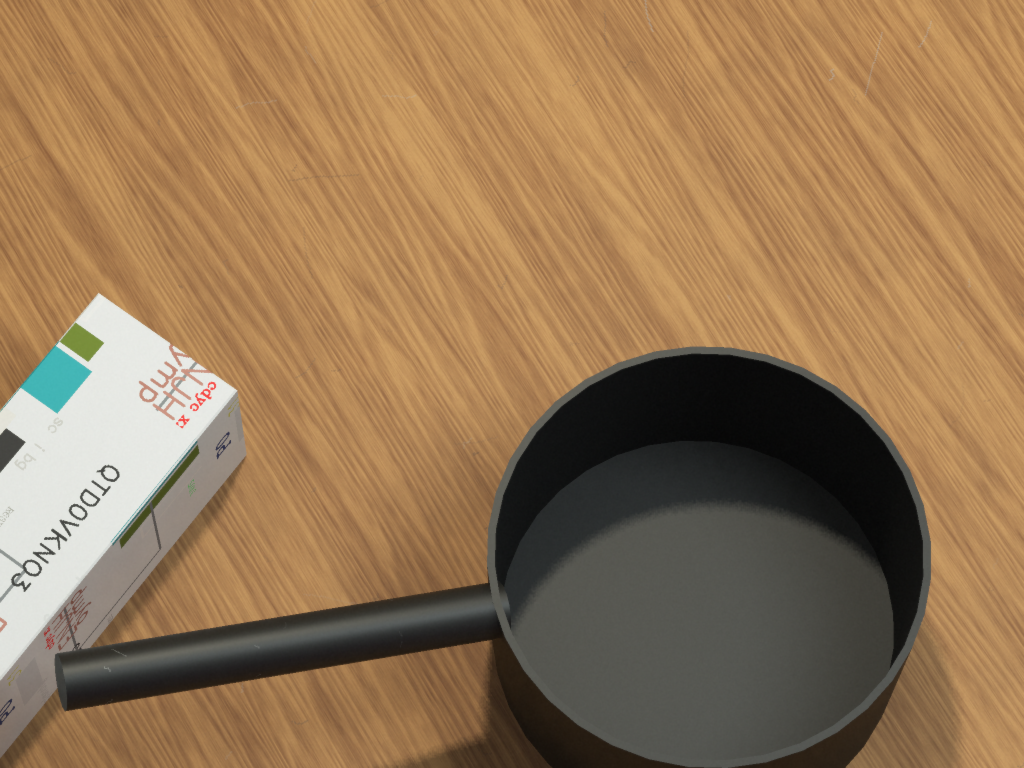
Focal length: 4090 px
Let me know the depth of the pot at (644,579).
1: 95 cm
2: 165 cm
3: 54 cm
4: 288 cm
2
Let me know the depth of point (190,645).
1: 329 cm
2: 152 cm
2
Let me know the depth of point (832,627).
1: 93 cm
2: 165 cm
2
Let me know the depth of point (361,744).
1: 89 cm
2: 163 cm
2
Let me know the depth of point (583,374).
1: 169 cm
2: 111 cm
1
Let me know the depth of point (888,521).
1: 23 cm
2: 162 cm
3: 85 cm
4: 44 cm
2
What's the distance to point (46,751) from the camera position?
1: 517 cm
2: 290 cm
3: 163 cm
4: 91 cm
3
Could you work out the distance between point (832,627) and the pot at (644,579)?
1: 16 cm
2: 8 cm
2
